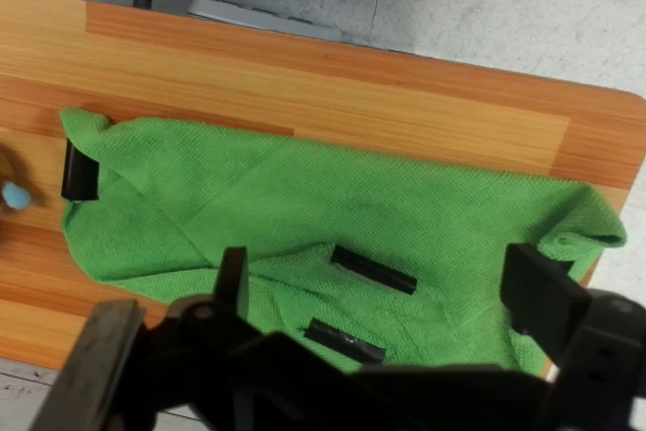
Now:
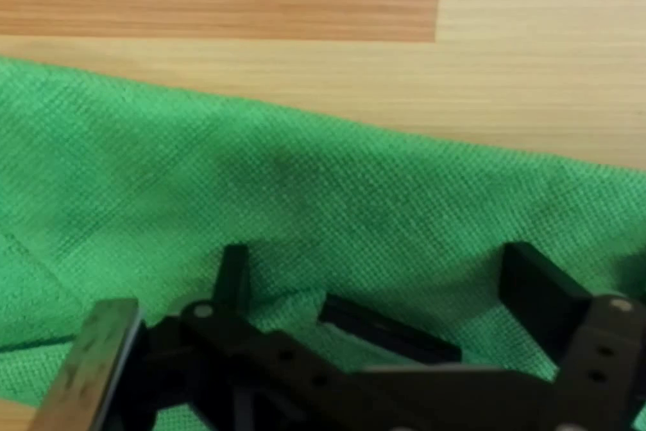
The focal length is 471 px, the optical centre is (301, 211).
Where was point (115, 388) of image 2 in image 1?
on the gripper
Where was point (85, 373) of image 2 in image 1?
on the gripper
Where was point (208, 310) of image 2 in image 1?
on the gripper
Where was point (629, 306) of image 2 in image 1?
on the gripper
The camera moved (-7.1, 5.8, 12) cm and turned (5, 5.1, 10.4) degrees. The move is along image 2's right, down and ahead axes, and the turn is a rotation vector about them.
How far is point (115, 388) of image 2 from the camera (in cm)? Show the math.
Match in image 1: it moves with the camera, so can't triangulate
Estimated depth ≈ 9.0 cm
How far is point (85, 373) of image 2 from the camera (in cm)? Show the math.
Match in image 1: it moves with the camera, so can't triangulate
Estimated depth ≈ 9.2 cm
